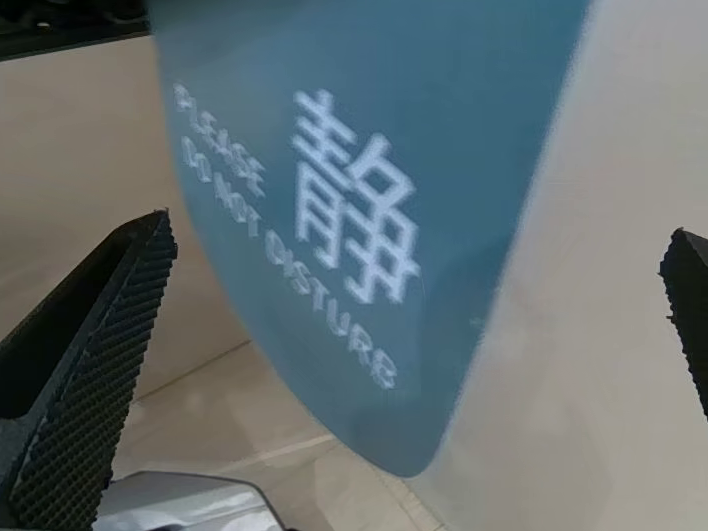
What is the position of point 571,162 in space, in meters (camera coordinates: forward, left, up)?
(0.387, -0.131, 0.062)

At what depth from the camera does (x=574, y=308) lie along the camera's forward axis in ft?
1.483

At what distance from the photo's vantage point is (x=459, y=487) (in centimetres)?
79.4

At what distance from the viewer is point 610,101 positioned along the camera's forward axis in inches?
13.55

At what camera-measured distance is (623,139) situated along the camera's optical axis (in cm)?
34.9

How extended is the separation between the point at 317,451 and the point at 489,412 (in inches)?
15.65

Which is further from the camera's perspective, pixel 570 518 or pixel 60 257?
pixel 60 257

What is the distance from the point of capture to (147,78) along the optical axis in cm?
78.3

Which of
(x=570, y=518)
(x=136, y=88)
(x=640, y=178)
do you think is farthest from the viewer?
(x=136, y=88)

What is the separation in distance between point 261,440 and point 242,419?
49 millimetres

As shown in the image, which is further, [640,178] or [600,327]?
[600,327]

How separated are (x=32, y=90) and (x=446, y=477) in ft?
2.180

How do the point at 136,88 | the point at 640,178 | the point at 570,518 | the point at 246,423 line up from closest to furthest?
the point at 640,178 < the point at 570,518 < the point at 136,88 < the point at 246,423

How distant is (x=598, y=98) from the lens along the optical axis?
0.351 metres

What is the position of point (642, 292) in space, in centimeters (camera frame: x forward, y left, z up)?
(39.1, -17.7, -1.7)

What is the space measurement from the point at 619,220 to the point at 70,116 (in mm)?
627

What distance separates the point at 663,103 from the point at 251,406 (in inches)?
32.54

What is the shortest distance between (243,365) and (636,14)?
87.2 centimetres

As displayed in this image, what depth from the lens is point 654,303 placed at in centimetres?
38.6

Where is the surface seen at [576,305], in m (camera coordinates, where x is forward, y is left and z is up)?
(0.449, -0.156, -0.028)

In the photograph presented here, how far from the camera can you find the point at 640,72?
1.054 ft

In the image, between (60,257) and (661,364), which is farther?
(60,257)

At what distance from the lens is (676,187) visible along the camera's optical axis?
33.6 cm
